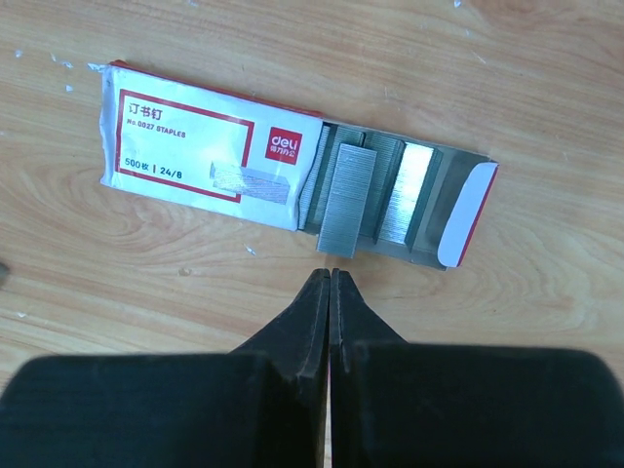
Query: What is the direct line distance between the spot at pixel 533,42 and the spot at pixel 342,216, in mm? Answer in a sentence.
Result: From the spot at pixel 533,42 to the spot at pixel 342,216 it is 81 millimeters.
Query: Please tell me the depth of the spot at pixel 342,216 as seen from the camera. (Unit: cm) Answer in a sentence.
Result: Seen from the camera, the spot at pixel 342,216 lies at a depth of 14.0 centimeters.
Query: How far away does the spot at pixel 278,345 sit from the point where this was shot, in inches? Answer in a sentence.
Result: The z-distance from the camera to the spot at pixel 278,345 is 3.3 inches.
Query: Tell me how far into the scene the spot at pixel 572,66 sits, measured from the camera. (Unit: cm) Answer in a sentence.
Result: In camera coordinates, the spot at pixel 572,66 has a depth of 12.7 centimeters.
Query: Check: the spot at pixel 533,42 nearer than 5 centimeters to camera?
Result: No.
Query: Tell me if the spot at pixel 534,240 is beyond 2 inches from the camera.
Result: Yes.
